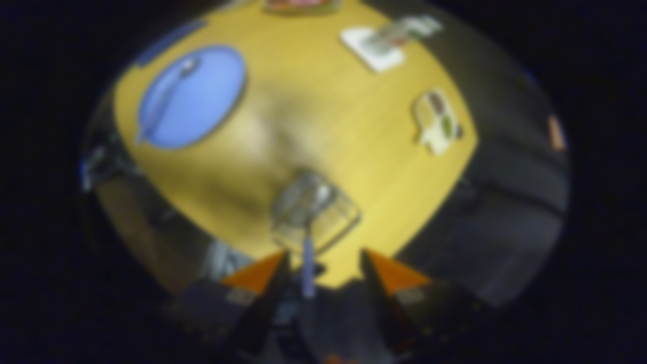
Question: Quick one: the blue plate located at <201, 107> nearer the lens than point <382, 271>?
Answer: no

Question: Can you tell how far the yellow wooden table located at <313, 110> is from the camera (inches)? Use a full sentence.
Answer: The camera is separated from the yellow wooden table located at <313, 110> by 9.4 inches.

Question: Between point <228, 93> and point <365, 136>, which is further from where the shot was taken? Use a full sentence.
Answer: Of the pair point <365, 136> and point <228, 93>, the one farther out is point <365, 136>.

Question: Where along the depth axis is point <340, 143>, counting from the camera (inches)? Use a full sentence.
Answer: Along the camera's viewing axis, point <340, 143> is 10.5 inches out.

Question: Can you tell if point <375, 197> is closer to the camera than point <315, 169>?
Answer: no

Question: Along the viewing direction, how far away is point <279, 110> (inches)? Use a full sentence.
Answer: The camera is separated from point <279, 110> by 8.9 inches.

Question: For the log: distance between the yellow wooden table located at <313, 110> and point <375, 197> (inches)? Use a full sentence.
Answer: The yellow wooden table located at <313, 110> and point <375, 197> sit about 8.4 inches from each other.

